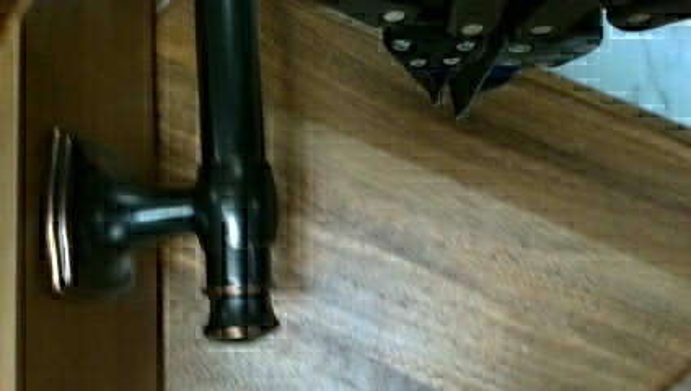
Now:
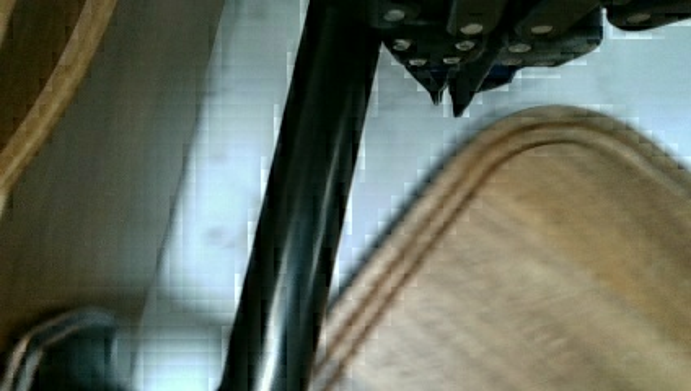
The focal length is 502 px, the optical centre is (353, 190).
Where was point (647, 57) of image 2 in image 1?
out of view
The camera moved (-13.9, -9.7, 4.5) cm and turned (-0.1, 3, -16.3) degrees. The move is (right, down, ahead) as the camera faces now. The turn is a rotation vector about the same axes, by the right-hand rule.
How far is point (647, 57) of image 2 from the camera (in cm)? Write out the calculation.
Match in image 1: out of view, so can't triangulate
Estimated depth ≈ 21.8 cm
